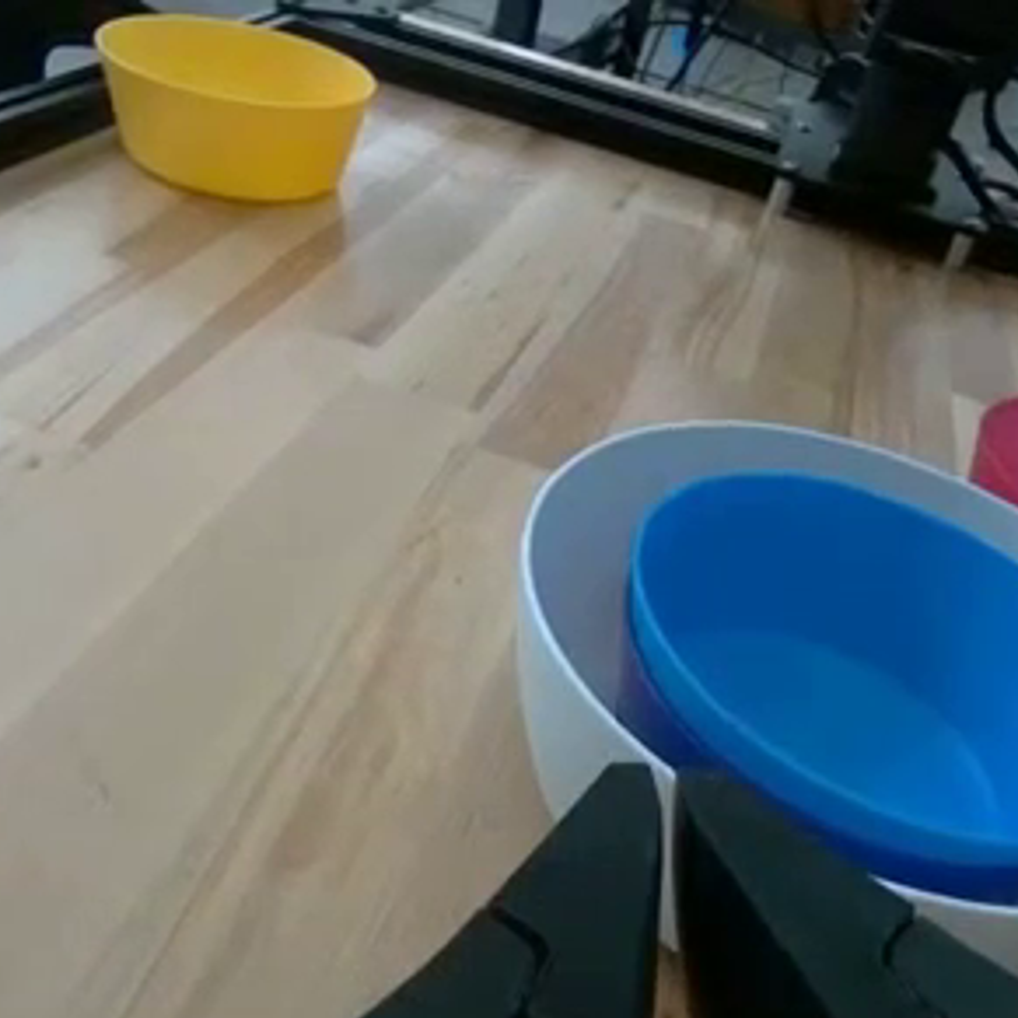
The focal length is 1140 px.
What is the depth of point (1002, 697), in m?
0.29
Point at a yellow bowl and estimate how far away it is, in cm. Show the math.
Location: (222, 127)
Edges: (110, 84), (353, 133)
Apparent span = sqrt((353 - 110)^2 + (133 - 84)^2) = 248 px
True span: about 10.4 cm
Distance = focal length * true span / apparent span = 1140 * 10.4 / 248 = 47.8 cm
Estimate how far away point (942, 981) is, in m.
0.07
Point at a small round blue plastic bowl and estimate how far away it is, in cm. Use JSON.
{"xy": [876, 666], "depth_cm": 30.8}
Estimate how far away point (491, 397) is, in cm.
41.2
